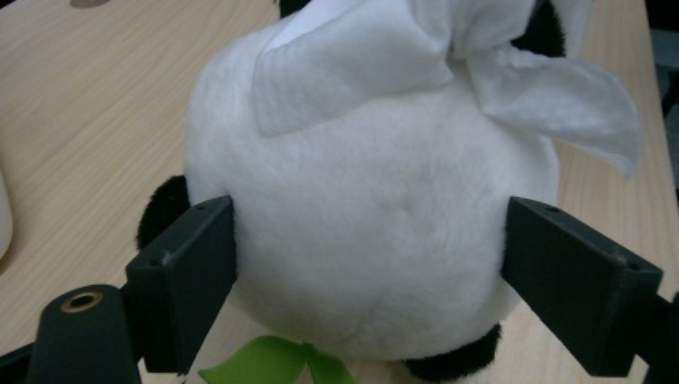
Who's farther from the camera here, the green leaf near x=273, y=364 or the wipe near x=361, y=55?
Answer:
the green leaf
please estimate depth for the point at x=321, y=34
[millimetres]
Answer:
approximately 78 mm
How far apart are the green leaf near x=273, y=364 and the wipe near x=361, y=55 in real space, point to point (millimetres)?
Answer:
approximately 123 mm
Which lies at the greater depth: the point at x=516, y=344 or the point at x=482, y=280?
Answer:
the point at x=516, y=344
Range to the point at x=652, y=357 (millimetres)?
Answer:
approximately 59 mm
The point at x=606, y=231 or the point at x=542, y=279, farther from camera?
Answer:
the point at x=606, y=231
